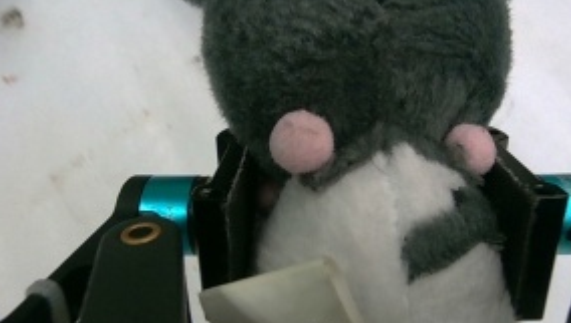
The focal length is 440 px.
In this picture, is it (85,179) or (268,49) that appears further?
(85,179)

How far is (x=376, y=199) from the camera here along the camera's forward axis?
7.2cm

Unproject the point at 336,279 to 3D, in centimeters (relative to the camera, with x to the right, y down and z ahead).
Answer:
(0.8, 1.8, 6.9)

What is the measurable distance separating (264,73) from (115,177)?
0.23 meters

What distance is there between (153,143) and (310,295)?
235 millimetres

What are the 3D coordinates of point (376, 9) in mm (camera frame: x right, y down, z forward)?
(14, -24, 67)

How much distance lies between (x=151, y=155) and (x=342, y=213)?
22.9cm

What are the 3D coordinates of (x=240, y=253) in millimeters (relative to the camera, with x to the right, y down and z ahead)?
(-9, 18, 86)

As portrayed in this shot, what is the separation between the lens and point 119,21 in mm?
324

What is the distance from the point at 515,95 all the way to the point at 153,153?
231mm

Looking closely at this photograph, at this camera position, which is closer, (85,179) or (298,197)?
(298,197)

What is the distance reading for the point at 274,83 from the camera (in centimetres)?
7.2

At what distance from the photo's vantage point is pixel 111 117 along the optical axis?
29.6 centimetres

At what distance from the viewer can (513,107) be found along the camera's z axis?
261 millimetres

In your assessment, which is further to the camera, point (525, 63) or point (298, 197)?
point (525, 63)

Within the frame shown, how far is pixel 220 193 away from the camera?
0.08 meters

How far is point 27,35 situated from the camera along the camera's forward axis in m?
0.33

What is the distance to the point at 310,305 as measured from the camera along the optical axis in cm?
7.0

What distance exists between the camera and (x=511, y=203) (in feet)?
0.26

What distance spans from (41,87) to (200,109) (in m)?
0.12

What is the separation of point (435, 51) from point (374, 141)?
0.059ft
